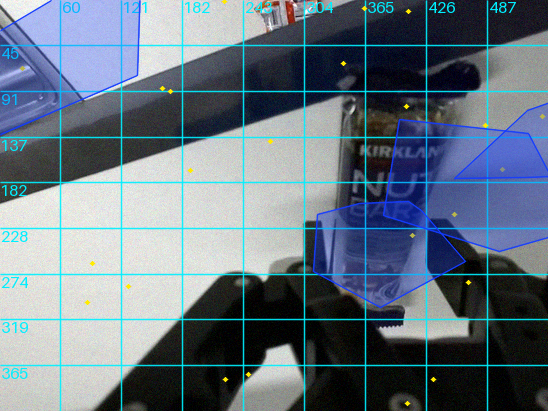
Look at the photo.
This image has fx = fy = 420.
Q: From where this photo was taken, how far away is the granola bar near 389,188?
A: ~5.9in
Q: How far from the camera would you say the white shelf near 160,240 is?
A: ~8.1in
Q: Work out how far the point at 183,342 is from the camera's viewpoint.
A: ~3.7in
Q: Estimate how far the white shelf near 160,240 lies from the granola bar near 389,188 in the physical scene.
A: ~4.4in
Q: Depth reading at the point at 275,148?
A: ~6.4in
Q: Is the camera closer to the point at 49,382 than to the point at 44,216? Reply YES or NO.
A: NO
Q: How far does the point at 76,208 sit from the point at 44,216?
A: ~0.7in
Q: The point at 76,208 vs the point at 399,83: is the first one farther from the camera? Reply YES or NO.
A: YES
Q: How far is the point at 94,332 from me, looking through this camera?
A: ~11.0in
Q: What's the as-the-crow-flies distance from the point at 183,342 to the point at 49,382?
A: ~12.6in
